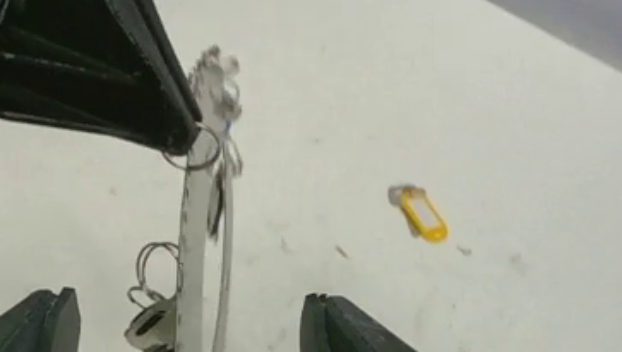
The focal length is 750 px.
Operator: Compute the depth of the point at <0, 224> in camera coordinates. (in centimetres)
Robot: I'd estimate 57.0 centimetres.
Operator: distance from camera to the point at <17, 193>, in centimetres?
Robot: The depth is 59.4 centimetres.
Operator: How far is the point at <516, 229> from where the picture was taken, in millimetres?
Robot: Somewhere near 601 millimetres.
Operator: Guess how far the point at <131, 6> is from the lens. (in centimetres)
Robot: I'd estimate 22.4 centimetres.
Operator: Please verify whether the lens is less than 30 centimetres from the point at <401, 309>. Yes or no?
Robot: no
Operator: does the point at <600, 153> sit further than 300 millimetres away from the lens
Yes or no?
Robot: yes
